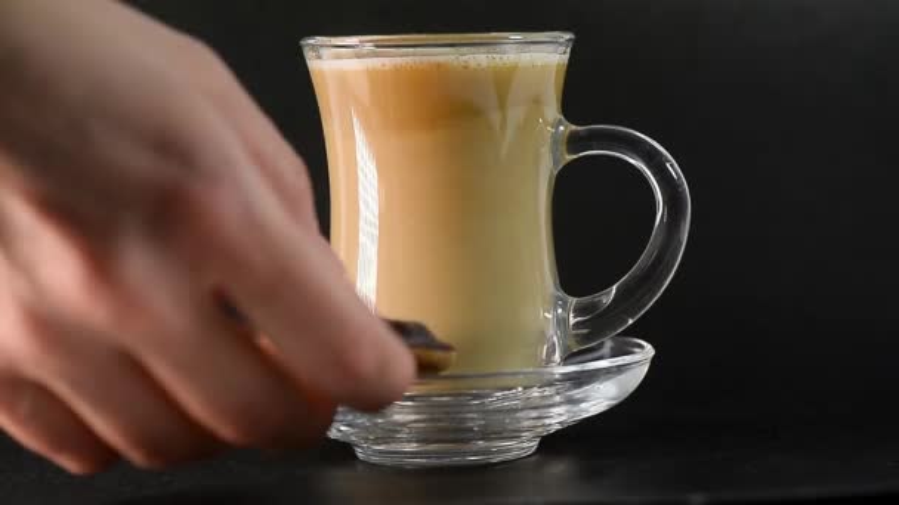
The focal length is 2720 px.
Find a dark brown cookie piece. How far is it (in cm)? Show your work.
Location: (425, 346)
Edge pixels: (385, 319), (448, 366)
Span in pixels = √((448 − 385)² + (366 − 319)²) = 79 px
Real span ≈ 2.1 cm
Distance from the camera = focal length × real span / span in pixels = 2720 × 2.1 / 79 = 72.3 cm
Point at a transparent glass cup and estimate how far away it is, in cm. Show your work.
Location: (473, 213)
Edge pixels: (414, 36), (538, 434)
Span in pixels = √((538 − 414)² + (434 − 36)²) = 417 px
Real span ≈ 11.9 cm
Distance from the camera = focal length × real span / span in pixels = 2720 × 11.9 / 417 = 77.6 cm
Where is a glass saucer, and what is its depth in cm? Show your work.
Location: (494, 408)
Edge pixels: (331, 437), (648, 366)
Span in pixels = √((648 − 331)² + (437 − 366)²) = 325 px
Real span ≈ 9.0 cm
Distance from the camera = focal length × real span / span in pixels = 2720 × 9.0 / 325 = 75.3 cm
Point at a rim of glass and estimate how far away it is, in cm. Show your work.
Location: (442, 40)
Edge pixels: (300, 43), (572, 37)
Span in pixels = √((572 − 300)² + (43 − 37)²) = 272 px
Real span ≈ 7.7 cm
Distance from the camera = focal length × real span / span in pixels = 2720 × 7.7 / 272 = 77.0 cm
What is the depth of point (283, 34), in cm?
94.3
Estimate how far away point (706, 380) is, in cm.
89.2
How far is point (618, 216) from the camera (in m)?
0.941
